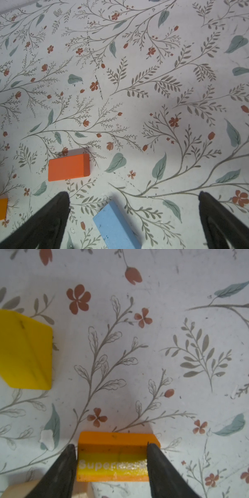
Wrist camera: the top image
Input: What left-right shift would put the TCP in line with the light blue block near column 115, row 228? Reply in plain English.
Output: Estimate: 2.1 cm left.
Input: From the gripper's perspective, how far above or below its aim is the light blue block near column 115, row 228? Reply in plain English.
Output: Shift 9.3 cm down to line up.
